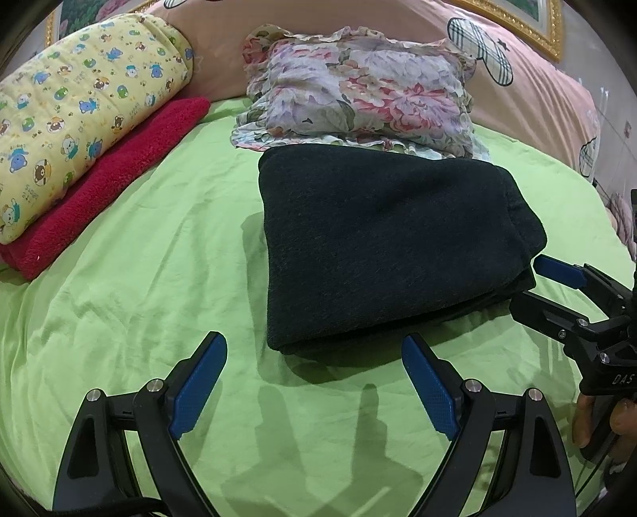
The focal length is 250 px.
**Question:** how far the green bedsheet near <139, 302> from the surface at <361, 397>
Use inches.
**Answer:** approx. 7.7 inches

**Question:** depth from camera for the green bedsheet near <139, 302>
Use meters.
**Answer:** approx. 0.176 meters

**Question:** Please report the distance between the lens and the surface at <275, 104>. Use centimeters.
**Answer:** approx. 37.3 centimeters

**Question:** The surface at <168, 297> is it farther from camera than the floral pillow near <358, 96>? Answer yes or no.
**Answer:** no

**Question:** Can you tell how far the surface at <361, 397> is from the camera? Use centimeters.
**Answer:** approx. 14.3 centimeters

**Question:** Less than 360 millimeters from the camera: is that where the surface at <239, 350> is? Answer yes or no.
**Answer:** yes

